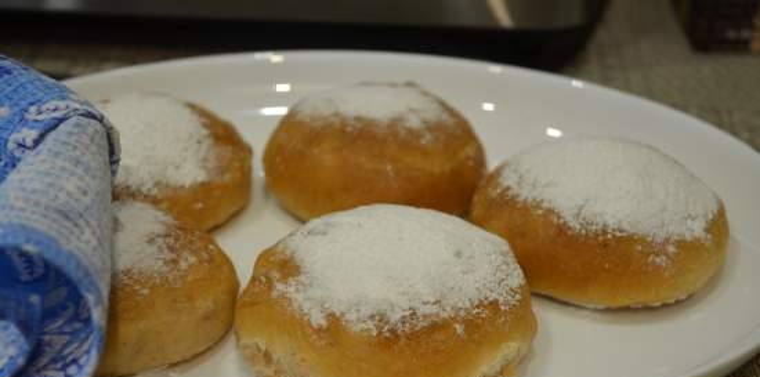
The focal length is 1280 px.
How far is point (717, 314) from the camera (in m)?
0.434
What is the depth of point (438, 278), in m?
0.396
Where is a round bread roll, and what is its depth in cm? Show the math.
Pixel: (605, 221)
Edges: (476, 194), (724, 249)
Size in the image = sqrt((724 - 476)**2 + (249 - 194)**2) = 254 px
Actual size ~ 8.7 cm
Distance from the camera = focal length * actual size / size in the image = 1280 * 8.7 / 254 = 43.8 cm
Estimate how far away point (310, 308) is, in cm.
39.3
